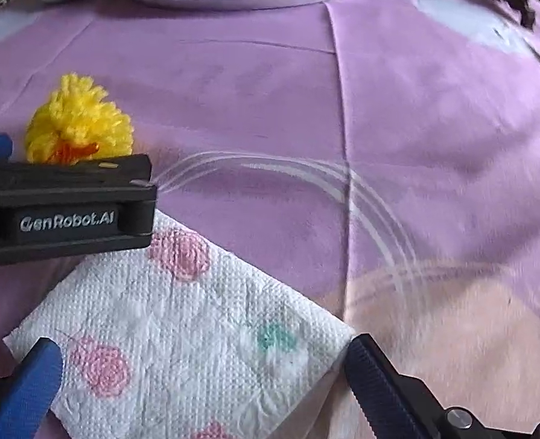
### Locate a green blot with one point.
(276, 339)

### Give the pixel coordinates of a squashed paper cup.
squashed paper cup not visible

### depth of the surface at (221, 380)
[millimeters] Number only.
107

